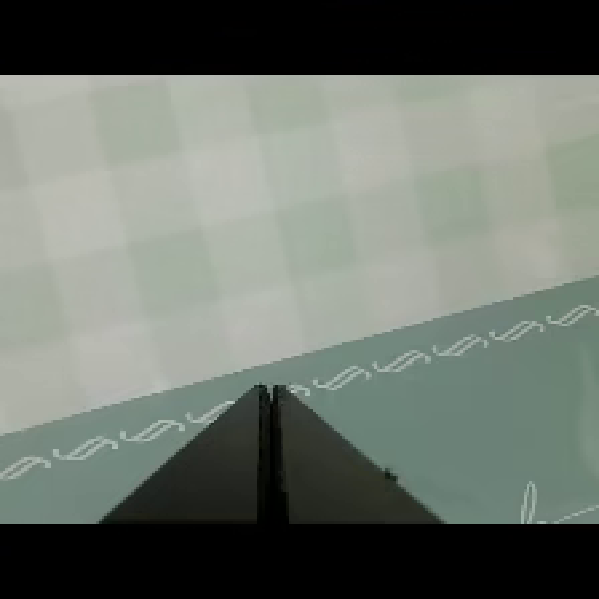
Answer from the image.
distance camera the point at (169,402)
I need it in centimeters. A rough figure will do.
33 cm
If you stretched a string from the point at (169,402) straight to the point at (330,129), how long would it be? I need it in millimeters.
165 mm
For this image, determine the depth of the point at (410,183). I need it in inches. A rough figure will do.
14 in
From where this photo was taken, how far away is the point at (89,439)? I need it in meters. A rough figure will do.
0.33 m
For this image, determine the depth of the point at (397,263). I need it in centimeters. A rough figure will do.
35 cm
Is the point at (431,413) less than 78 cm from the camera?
yep
